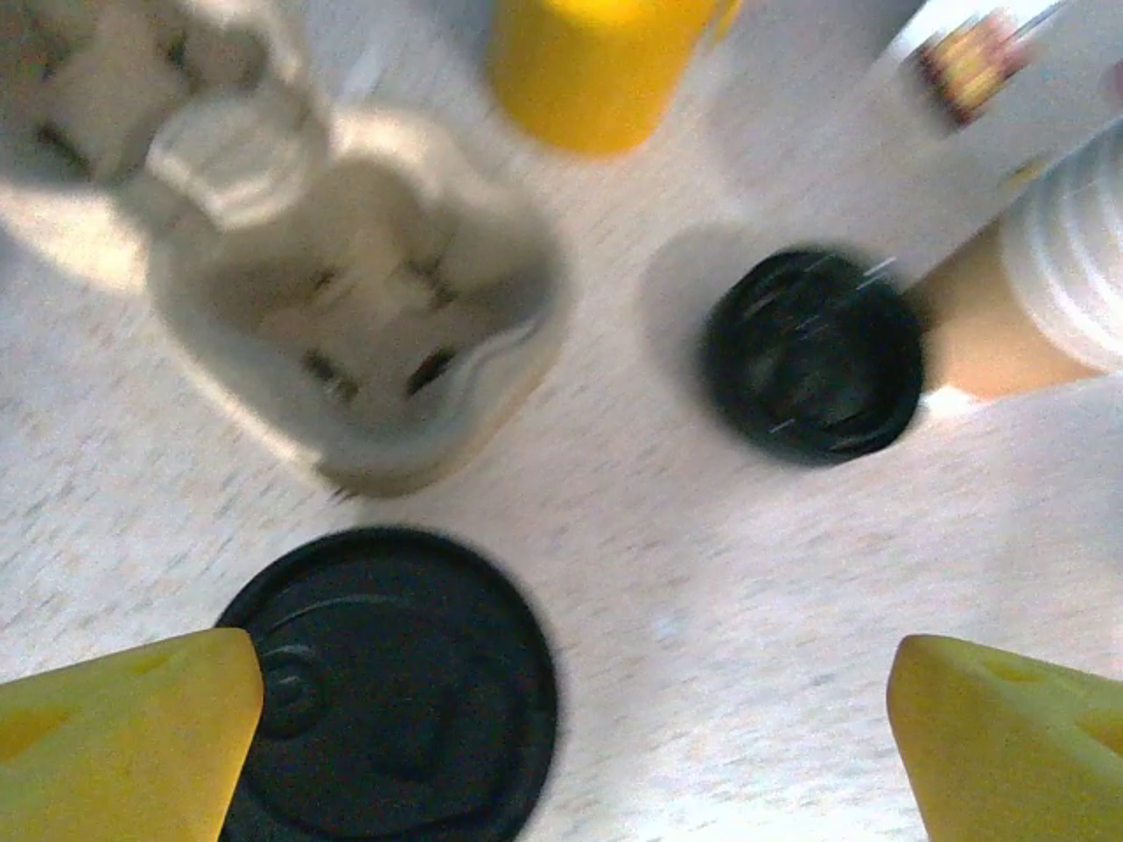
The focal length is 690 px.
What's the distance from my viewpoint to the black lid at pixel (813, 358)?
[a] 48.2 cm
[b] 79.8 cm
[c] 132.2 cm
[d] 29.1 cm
[d] 29.1 cm
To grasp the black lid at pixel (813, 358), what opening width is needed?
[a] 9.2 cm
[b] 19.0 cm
[a] 9.2 cm
